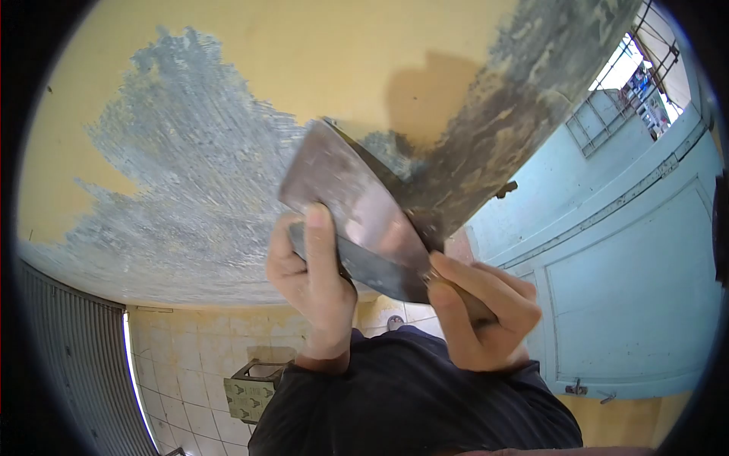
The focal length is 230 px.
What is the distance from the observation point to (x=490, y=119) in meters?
0.14

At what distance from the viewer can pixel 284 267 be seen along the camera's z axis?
174 millimetres

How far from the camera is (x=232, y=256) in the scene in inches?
12.39

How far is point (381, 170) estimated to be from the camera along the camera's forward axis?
0.18m

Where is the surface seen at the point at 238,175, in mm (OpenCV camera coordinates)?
(-103, -41, 153)

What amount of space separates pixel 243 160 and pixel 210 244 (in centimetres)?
19.1

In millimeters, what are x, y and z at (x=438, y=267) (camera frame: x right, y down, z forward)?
(43, 26, 153)

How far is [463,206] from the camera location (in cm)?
27.9

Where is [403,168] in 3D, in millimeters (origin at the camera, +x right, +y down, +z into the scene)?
(24, -49, 186)

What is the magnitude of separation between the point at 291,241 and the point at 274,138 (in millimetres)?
80

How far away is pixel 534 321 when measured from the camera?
0.13m

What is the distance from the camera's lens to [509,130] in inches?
5.91

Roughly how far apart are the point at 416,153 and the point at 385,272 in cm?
9.5

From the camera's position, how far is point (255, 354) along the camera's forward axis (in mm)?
1244

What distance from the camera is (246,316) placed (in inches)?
51.28

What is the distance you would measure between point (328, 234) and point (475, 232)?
1.88 metres
